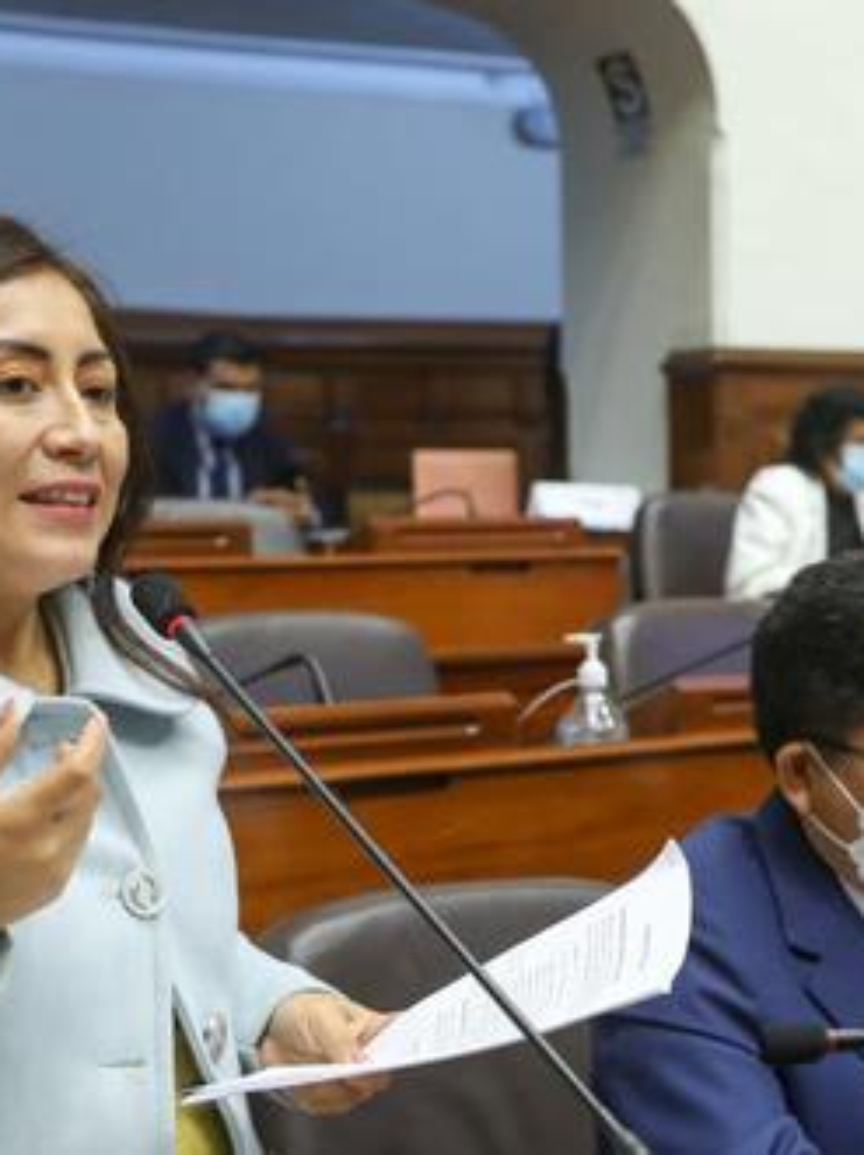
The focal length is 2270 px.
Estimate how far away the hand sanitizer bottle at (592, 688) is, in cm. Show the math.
Edge pixels: (584, 632), (593, 744)
Real size across the line of sight ≈ 14.3 cm
Size in the image = √((593 − 584)² + (744 − 632)²) = 112 px
Distance from the camera = focal length × real size / size in the image = 2270 × 14.3 / 112 = 289.8 cm
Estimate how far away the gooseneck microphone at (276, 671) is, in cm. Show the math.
Edge pixels: (239, 681), (337, 701)
Real size across the line of sight ≈ 12.6 cm
Size in the image = √((337 − 239)² + (701 − 681)²) = 100 px
Distance from the camera = focal length × real size / size in the image = 2270 × 12.6 / 100 = 286.0 cm
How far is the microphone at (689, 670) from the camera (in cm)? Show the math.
Edge pixels: (619, 704), (751, 636)
Real size across the line of sight ≈ 20.8 cm
Size in the image = √((751 − 619)² + (704 − 636)²) = 148 px
Distance from the camera = focal length × real size / size in the image = 2270 × 20.8 / 148 = 319.0 cm
